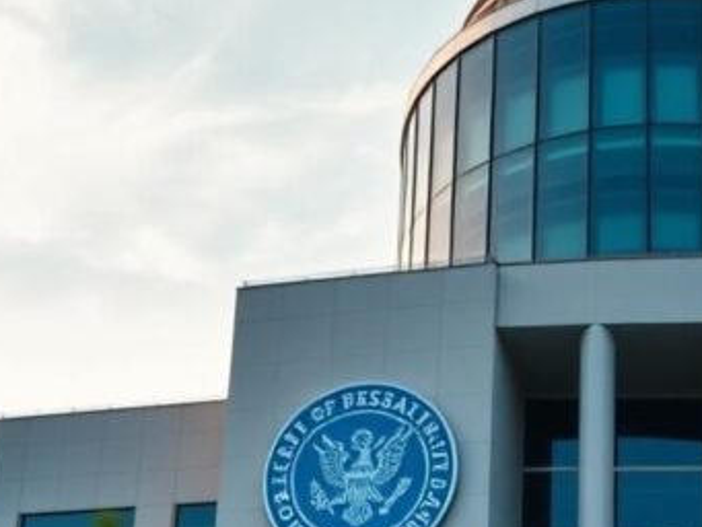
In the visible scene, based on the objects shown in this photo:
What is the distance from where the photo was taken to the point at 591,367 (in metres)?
25.4

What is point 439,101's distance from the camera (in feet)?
107

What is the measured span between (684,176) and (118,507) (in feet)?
36.7

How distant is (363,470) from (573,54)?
9354mm

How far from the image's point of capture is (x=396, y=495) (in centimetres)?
2428

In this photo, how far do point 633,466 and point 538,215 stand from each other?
16.9 feet

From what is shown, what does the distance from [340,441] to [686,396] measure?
20.4 feet

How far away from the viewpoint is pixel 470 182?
30836 mm

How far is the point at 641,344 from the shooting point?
86.2 feet

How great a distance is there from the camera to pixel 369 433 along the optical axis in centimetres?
2519

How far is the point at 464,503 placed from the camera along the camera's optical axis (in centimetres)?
2403

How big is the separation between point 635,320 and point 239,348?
6397mm

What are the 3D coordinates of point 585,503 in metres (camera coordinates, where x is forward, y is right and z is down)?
(24.70, 3.52, 3.59)

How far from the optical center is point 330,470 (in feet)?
82.4

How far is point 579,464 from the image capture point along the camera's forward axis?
85.2 ft

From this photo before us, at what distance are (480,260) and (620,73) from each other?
415 centimetres

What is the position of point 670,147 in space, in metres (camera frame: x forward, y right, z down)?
(28.63, 5.50, -2.00)

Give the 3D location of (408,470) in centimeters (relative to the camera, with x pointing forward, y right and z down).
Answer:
(2454, 86, 307)
